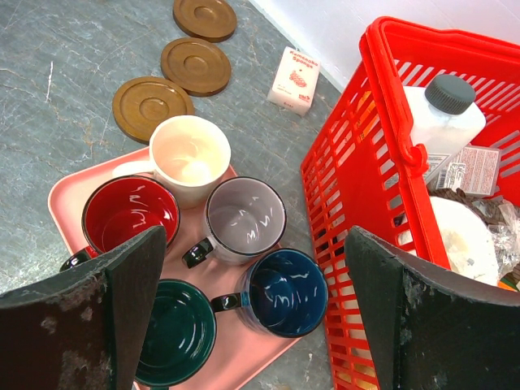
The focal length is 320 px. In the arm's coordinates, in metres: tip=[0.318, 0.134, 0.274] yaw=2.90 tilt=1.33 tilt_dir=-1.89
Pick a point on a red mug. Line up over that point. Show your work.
Red mug: pixel (127, 205)
Where the gripper would land: (198, 289)
Error right in the picture ≈ -0.079 m
Error up in the picture ≈ 0.093 m
Picture right, in the arm's axes = (cos(yaw), sin(yaw)) = (cos(2.90), sin(2.90)) = (-0.971, 0.239)
Picture up, in the arm's axes = (-sin(yaw), cos(yaw)) = (-0.239, -0.971)
Move = error right × picture right + error up × picture up = -0.079 × (-0.971, 0.239) + 0.093 × (-0.239, -0.971) = (0.054, -0.109) m
Goal = tip + move = (0.318, 0.134) + (0.054, -0.109) = (0.372, 0.025) m
Length of the move = √(0.054² + (-0.109)²) = 0.122 m
Lined up to begin with (within 0.02 m)? 0.122 ≥ 0.02, so no
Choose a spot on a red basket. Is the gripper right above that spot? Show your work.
Red basket: pixel (361, 149)
Where the gripper would land: (198, 289)
Error right in the picture ≈ 0.139 m
Error up in the picture ≈ 0.126 m
Picture right, in the arm's axes = (cos(yaw), sin(yaw)) = (cos(2.90), sin(2.90)) = (-0.971, 0.239)
Picture up, in the arm's axes = (-sin(yaw), cos(yaw)) = (-0.239, -0.971)
Move = error right × picture right + error up × picture up = 0.139 × (-0.971, 0.239) + 0.126 × (-0.239, -0.971) = (-0.165, -0.089) m
Goal = tip + move = (0.318, 0.134) + (-0.165, -0.089) = (0.153, 0.045) m
Length of the move = √((-0.165)² + (-0.089)²) = 0.187 m
Lined up (within 0.02 m)? 0.187 ≥ 0.02, so no
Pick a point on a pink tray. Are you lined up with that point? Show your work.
Pink tray: pixel (242, 351)
Where the gripper would land: (198, 289)
Error right in the picture ≈ 0.066 m
Error up in the picture ≈ -0.056 m
Picture right, in the arm's axes = (cos(yaw), sin(yaw)) = (cos(2.90), sin(2.90)) = (-0.971, 0.239)
Picture up, in the arm's axes = (-sin(yaw), cos(yaw)) = (-0.239, -0.971)
Move = error right × picture right + error up × picture up = 0.066 × (-0.971, 0.239) + (-0.056) × (-0.239, -0.971) = (-0.051, 0.070) m
Goal = tip + move = (0.318, 0.134) + (-0.051, 0.070) = (0.267, 0.204) m
Length of the move = √((-0.051)² + 0.070²) = 0.087 m
Lined up (within 0.02 m)? 0.087 ≥ 0.02, so no
